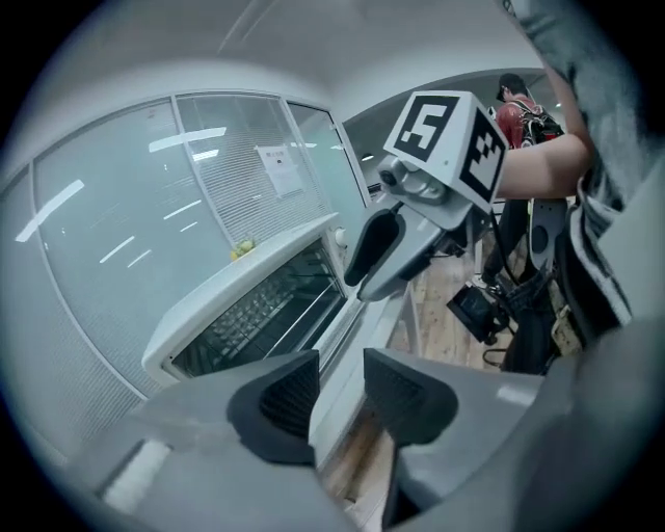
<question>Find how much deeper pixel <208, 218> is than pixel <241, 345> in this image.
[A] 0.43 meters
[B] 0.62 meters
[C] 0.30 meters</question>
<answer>A</answer>
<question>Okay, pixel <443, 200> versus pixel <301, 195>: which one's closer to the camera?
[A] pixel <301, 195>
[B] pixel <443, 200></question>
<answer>B</answer>
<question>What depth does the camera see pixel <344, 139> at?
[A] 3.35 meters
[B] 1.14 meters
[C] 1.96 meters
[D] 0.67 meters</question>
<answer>C</answer>
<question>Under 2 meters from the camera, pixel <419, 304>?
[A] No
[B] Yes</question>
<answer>B</answer>
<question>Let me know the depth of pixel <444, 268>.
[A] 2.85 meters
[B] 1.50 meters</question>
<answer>B</answer>
